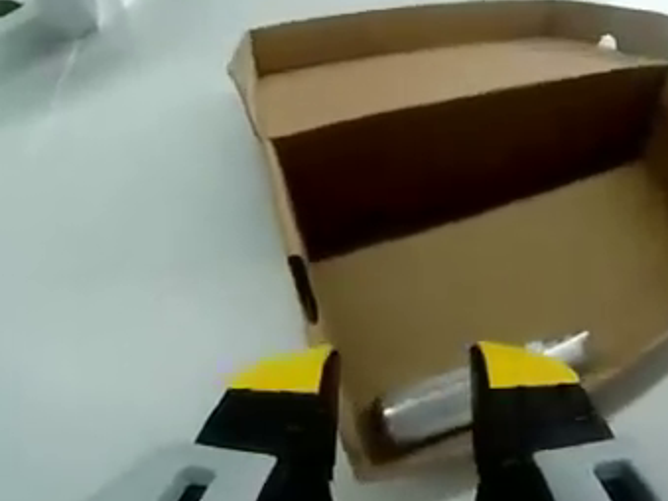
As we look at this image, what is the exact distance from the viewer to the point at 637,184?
10.32 inches

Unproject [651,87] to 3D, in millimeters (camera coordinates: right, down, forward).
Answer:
(229, -109, 220)

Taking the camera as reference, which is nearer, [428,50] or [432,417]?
[432,417]

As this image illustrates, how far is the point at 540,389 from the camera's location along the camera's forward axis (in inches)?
3.40

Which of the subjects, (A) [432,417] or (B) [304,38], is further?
(B) [304,38]

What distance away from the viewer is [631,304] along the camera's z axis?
0.223 m

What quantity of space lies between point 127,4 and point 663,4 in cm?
76.4

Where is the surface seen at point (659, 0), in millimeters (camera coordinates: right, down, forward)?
(483, -356, 396)

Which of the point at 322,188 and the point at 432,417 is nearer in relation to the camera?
the point at 432,417

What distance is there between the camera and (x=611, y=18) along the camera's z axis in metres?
0.253

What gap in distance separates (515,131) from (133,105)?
12.56 inches

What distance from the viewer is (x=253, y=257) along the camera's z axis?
10.34 inches

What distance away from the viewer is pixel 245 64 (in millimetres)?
224

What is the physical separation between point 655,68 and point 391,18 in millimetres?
217

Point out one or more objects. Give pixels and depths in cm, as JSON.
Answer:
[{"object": "silver tube", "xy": [430, 407], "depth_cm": 18.6}, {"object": "brown shoe box", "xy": [548, 198], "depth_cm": 26.4}]

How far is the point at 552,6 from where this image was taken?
311mm

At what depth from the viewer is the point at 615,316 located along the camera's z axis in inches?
8.70

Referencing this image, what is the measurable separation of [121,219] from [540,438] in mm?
293
